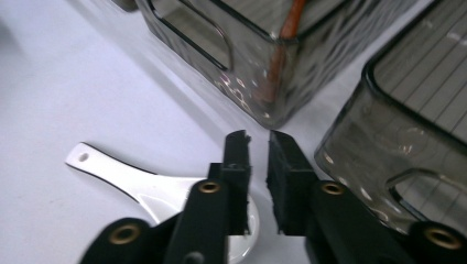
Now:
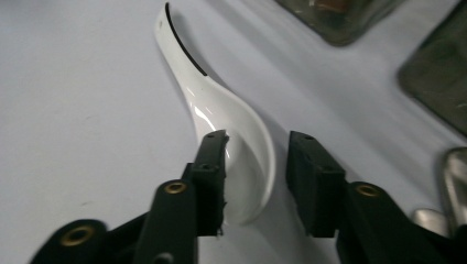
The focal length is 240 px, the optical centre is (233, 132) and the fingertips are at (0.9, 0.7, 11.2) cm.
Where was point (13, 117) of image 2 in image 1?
out of view
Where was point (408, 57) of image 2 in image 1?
[324, 137]
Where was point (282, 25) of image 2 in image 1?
[225, 110]
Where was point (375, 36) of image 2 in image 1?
[299, 119]
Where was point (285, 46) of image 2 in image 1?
[228, 129]
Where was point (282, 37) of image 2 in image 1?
[226, 122]
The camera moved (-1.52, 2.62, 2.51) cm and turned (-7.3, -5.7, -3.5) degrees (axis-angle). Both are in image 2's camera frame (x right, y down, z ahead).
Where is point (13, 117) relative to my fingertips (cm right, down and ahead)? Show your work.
In image 1: out of view, so can't triangulate
Depth by eye: about 14.8 cm
Right of the camera = (x - centre x) * depth / focal length = (13 - 233) * 14.8 / 240 = -13.6 cm
Down from the camera = (y - centre y) * depth / focal length = (117 - 132) * 14.8 / 240 = -0.9 cm
Offset = (right, down, depth) - fingertips = (-13.6, -0.9, 14.8) - (0.9, 0.7, 11.2) = (-14.5, -1.6, 3.6) cm
Between the fingers? no
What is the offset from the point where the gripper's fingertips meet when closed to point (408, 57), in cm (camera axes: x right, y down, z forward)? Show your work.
In image 1: (324, 137)
Lens distortion: small
With the camera's turn undone = (324, 137) rotated by (7.3, 5.7, 3.5) degrees = (353, 112)
Disparity in x = 353 - 408 = -55 px
Pixels from centre = 353 - 233 = 120 px
Depth = (focal length * move right - pixels from centre * move ahead) / disparity = (240 * (-1.52) - 120 * 2.51) / (-55) = (-364.8 - 301.2) / (-55) = -666 / (-55) = 12.1 cm
Right of the camera = (x - centre x) * depth / focal length = (408 - 233) * 12.1 / 240 = 8.8 cm
Down from the camera = (y - centre y) * depth / focal length = (57 - 132) * 12.1 / 240 = -3.8 cm
Offset = (right, down, depth) - fingertips = (8.8, -3.8, 12.1) - (0.9, 0.7, 11.2) = (7.9, -4.5, 0.9) cm
Between the fingers? no
